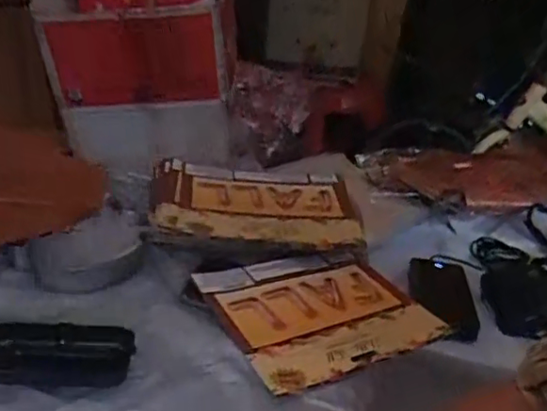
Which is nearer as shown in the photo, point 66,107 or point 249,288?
point 249,288

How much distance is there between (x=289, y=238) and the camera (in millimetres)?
620

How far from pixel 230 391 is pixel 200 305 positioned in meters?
0.097

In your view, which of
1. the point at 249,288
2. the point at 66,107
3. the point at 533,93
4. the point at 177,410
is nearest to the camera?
the point at 177,410

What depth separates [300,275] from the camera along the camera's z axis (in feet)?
1.970

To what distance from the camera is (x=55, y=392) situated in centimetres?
42.6

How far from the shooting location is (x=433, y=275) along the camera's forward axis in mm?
790

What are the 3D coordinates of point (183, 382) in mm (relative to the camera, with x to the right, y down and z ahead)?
(-71, 138, 458)

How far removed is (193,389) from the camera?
1.484ft

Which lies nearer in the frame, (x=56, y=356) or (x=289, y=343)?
(x=56, y=356)

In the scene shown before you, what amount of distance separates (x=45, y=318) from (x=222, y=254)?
0.582 ft

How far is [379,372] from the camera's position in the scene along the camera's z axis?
1.599 ft

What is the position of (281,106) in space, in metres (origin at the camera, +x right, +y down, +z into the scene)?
(0.022, -0.260, 1.561)

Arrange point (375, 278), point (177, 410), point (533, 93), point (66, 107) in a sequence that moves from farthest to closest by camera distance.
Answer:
point (533, 93)
point (66, 107)
point (375, 278)
point (177, 410)

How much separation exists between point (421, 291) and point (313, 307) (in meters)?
0.257

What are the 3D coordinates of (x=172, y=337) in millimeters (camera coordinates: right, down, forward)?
(-84, 111, 490)

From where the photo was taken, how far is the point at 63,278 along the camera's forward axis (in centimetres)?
52.4

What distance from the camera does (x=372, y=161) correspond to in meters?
1.139

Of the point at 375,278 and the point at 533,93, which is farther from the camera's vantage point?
the point at 533,93

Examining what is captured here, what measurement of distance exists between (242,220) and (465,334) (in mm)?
306

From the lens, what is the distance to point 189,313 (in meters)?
0.518

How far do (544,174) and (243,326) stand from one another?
1.218 metres

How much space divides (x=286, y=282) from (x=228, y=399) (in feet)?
0.511
